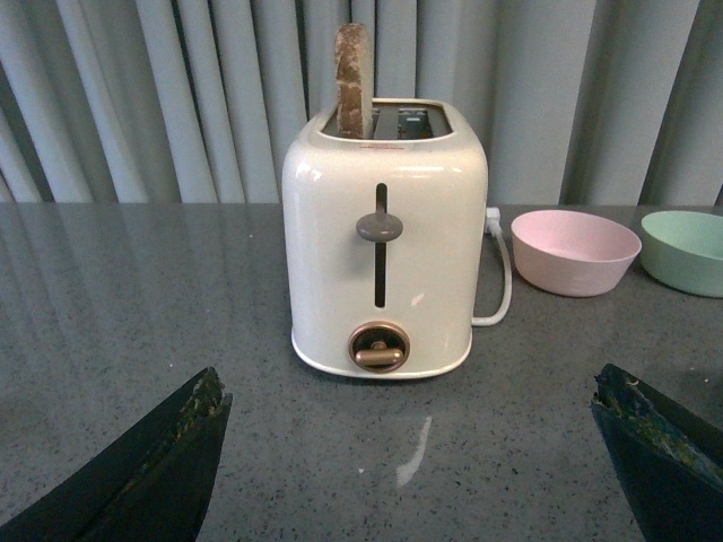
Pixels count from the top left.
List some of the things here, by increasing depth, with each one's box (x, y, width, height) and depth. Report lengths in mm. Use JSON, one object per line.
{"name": "white toaster", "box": [282, 99, 206, 279], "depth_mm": 224}
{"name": "bread slice", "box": [336, 24, 38, 115], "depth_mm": 294}
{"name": "green bowl", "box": [641, 211, 82, 86], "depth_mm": 399}
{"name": "pink bowl", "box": [512, 210, 130, 87], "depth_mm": 481}

